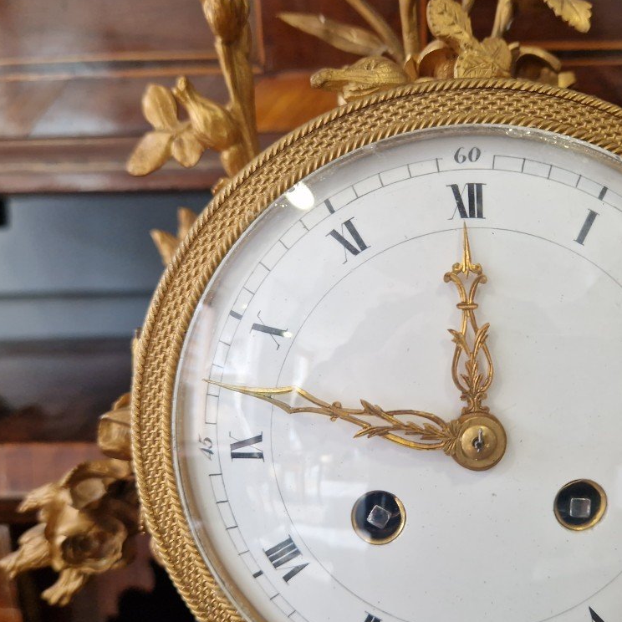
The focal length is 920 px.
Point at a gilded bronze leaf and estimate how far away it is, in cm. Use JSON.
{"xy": [337, 33], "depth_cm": 15.2}
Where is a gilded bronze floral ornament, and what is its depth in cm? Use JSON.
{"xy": [84, 515], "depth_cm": 14.8}
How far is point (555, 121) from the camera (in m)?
0.131
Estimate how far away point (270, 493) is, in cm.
13.8
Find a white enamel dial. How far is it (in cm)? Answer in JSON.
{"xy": [559, 391], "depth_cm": 13.8}
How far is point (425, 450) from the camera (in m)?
0.138
